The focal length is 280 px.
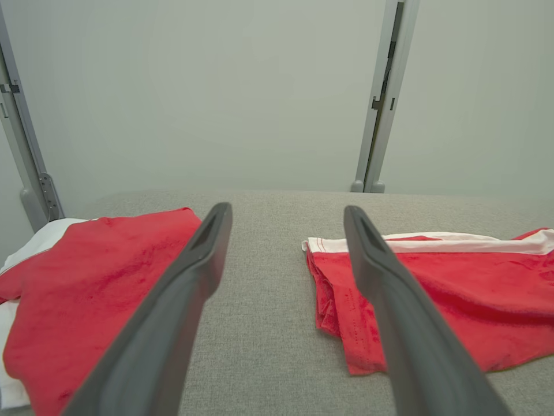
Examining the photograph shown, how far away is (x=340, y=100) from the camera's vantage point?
788mm

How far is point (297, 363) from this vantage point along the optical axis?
9.28 inches

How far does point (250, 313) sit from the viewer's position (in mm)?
272

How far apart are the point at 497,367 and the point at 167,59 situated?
860 mm

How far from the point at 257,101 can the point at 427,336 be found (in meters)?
0.797

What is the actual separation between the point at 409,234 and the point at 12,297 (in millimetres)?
450

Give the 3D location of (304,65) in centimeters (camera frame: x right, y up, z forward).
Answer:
(7.5, 38.4, 74.3)

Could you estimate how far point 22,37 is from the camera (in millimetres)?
674

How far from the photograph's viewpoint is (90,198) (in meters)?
0.893

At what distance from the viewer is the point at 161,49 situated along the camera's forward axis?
2.328 ft

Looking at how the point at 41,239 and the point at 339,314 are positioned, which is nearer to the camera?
the point at 339,314

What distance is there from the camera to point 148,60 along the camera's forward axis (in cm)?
72.0

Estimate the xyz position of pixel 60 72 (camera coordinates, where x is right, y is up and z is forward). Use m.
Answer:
(-0.576, 0.361, 0.721)

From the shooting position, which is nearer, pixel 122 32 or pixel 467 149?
pixel 122 32

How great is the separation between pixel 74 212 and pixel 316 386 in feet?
3.253

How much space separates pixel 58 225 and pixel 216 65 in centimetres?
55.6

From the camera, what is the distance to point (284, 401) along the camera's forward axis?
0.212 m

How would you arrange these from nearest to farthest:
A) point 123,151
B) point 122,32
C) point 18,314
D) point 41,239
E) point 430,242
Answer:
point 18,314 → point 430,242 → point 41,239 → point 122,32 → point 123,151

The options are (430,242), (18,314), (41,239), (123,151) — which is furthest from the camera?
(123,151)

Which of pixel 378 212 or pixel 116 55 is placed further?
pixel 116 55

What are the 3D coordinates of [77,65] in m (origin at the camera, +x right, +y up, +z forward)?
(-0.525, 0.377, 0.715)

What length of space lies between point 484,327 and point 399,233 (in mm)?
162

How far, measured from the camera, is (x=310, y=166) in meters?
0.879
